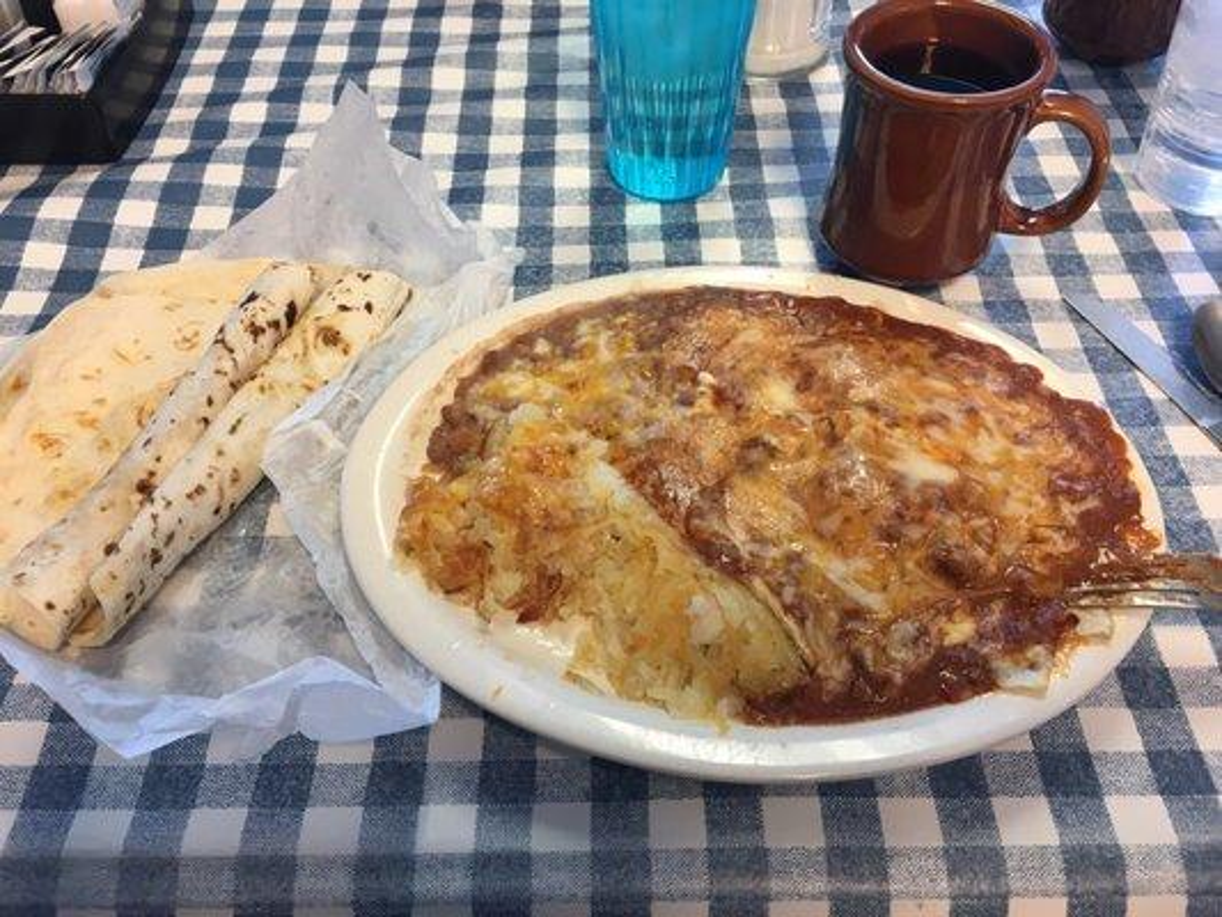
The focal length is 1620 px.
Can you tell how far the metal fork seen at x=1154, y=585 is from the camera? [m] 0.576 m.
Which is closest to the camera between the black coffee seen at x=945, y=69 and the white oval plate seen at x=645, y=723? The white oval plate.
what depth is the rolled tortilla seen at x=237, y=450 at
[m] 0.655 m.
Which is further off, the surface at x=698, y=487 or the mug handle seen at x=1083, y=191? The mug handle seen at x=1083, y=191.
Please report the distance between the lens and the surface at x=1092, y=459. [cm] 61.3 cm.
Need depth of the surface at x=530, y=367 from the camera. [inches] 25.9 in.
